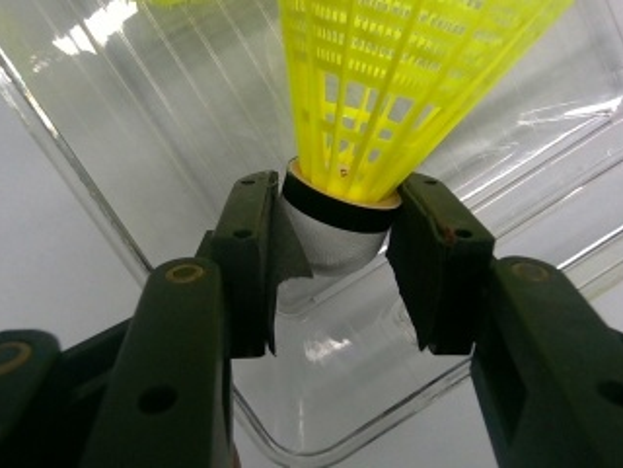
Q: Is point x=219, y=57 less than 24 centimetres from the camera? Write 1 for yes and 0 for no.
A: 1
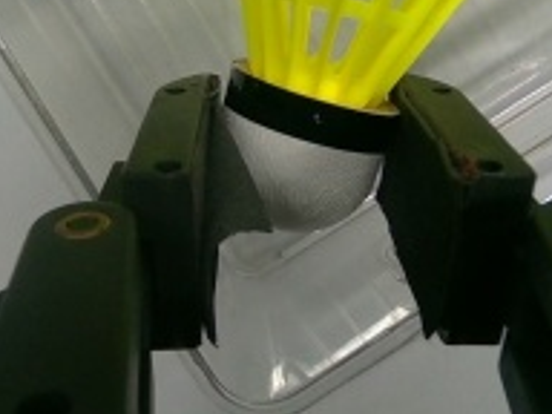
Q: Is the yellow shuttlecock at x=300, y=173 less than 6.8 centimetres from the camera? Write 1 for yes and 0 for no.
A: 0
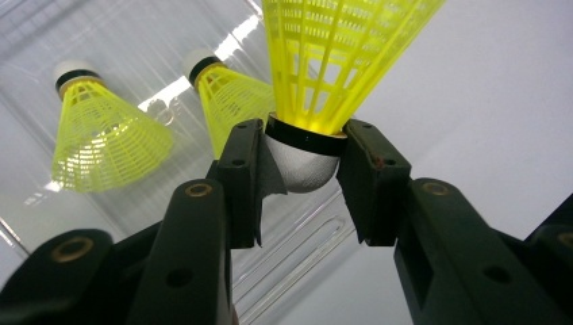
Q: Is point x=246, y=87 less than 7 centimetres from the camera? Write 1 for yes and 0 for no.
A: 0
